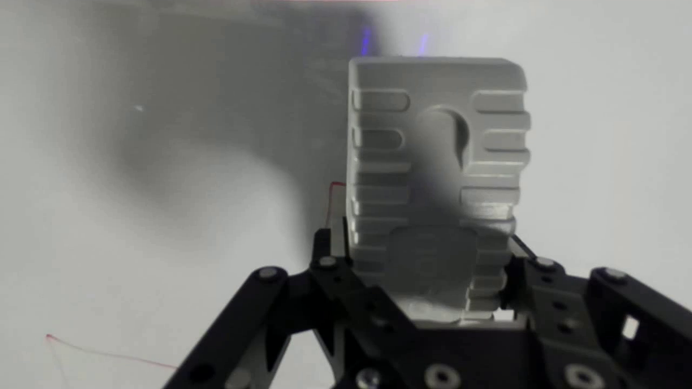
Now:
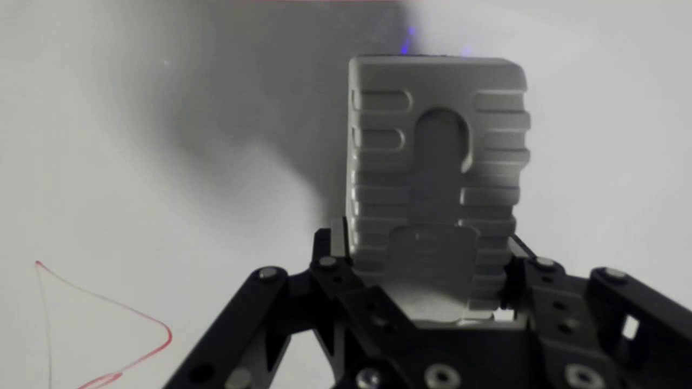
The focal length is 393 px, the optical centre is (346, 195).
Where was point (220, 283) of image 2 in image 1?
hidden
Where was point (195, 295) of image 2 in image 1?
hidden
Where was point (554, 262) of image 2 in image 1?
on the gripper
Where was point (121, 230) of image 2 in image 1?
[123, 288]
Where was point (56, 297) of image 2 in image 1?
[74, 365]
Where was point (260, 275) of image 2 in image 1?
on the gripper
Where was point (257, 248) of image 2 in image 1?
hidden
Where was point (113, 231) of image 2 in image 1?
[115, 291]
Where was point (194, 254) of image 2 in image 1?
[196, 296]
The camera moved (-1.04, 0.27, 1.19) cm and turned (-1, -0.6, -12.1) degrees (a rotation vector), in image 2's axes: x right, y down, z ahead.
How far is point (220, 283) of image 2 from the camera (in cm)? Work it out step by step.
Match in image 1: hidden, so can't triangulate
Estimated depth ≈ 22.5 cm
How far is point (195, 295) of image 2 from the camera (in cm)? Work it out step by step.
Match in image 1: hidden, so can't triangulate
Estimated depth ≈ 22.7 cm
